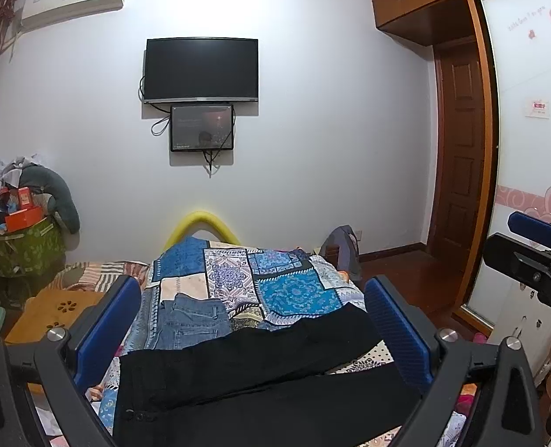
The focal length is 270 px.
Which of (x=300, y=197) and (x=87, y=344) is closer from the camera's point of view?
(x=87, y=344)

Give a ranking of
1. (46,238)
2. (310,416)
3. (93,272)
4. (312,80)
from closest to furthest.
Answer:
(310,416)
(93,272)
(46,238)
(312,80)

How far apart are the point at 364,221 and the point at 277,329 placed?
5.676 ft

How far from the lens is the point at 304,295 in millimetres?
852

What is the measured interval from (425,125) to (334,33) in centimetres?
120.4

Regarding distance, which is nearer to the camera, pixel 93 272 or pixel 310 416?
pixel 310 416

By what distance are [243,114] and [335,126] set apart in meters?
0.688

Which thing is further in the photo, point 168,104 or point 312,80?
point 312,80

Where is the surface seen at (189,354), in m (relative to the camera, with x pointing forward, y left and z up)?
(0.532, 0.185, -0.296)

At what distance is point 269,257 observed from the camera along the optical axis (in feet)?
3.536

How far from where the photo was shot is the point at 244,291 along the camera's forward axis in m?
0.902

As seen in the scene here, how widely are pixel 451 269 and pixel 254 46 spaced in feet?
7.889

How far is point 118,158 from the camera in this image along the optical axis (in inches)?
58.24

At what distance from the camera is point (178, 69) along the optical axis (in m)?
1.371

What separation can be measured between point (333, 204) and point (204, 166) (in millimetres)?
1003

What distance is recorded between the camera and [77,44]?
1134mm

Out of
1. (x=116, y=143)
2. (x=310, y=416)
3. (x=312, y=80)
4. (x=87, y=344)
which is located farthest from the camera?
(x=312, y=80)

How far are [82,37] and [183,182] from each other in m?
1.302

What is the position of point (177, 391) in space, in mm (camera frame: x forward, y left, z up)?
(418, 176, -324)

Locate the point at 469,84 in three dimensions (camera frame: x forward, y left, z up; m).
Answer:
(1.624, -1.692, 1.115)

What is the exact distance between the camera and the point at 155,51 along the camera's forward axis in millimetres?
1287

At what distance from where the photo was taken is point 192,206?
172.5cm

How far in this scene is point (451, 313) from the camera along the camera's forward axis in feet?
4.806
